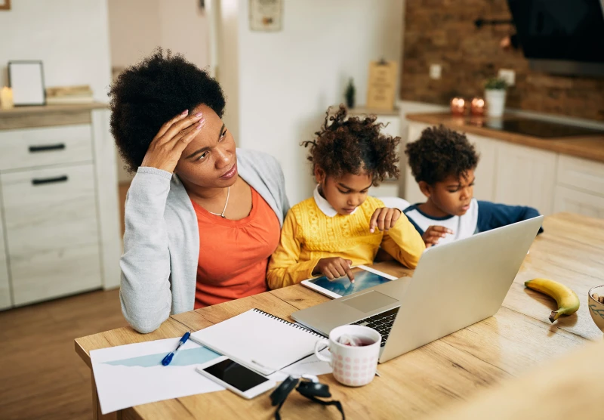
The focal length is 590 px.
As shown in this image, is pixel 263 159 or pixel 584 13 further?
pixel 584 13

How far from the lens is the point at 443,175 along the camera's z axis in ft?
5.98

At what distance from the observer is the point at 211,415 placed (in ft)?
3.09

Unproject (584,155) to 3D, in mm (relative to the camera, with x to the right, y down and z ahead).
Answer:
(1379, -263, 2900)

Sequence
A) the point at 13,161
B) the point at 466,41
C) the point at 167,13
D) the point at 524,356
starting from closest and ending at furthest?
the point at 524,356, the point at 13,161, the point at 466,41, the point at 167,13

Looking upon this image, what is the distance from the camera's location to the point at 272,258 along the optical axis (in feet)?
5.57

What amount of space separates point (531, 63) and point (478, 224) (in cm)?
228

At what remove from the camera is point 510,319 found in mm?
1313

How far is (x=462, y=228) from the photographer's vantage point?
6.24 feet

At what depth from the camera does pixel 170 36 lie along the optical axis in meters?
6.14

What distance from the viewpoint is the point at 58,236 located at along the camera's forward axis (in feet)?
10.5

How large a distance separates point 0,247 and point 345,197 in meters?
2.16

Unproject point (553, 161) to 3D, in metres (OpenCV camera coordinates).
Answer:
(1.30, -0.25, 3.09)

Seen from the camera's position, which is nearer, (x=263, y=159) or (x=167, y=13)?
(x=263, y=159)

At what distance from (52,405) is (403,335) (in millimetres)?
1775

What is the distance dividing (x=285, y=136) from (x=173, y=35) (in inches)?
92.0

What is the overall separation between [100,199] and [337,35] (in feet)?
7.60

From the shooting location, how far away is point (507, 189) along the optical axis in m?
3.39

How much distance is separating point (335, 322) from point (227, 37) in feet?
11.5

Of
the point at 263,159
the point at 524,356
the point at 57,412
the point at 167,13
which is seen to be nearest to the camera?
the point at 524,356

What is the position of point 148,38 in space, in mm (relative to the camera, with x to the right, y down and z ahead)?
(-1576, -1755, 6102)

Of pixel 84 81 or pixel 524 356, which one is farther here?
pixel 84 81

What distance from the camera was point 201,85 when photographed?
4.95ft
